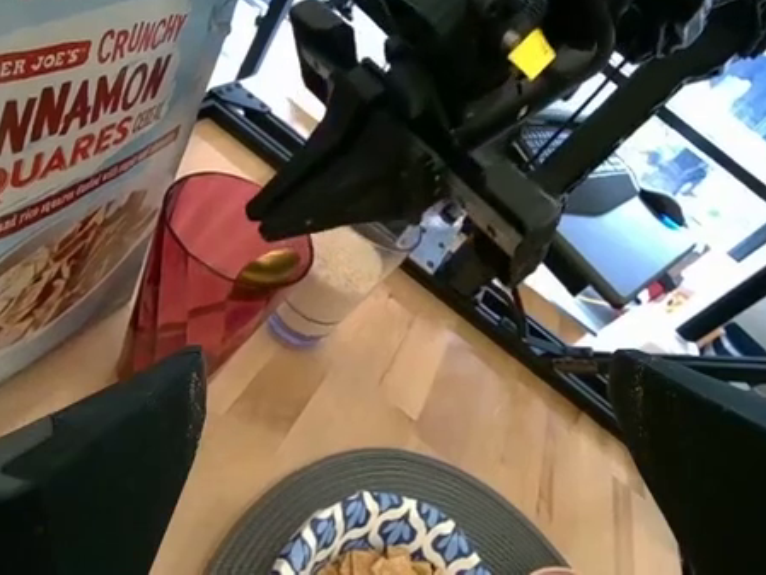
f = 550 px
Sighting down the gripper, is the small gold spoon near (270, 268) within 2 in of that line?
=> no
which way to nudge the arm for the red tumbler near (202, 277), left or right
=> left
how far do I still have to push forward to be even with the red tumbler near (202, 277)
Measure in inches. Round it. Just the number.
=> 7
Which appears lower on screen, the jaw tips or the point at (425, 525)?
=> the point at (425, 525)
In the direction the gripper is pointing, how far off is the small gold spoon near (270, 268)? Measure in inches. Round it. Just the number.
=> 8
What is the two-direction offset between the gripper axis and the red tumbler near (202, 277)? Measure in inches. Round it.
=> left by 4, then down by 2
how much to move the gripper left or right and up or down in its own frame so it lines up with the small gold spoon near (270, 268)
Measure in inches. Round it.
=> left by 2, then down by 2
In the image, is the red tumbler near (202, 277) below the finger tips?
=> no
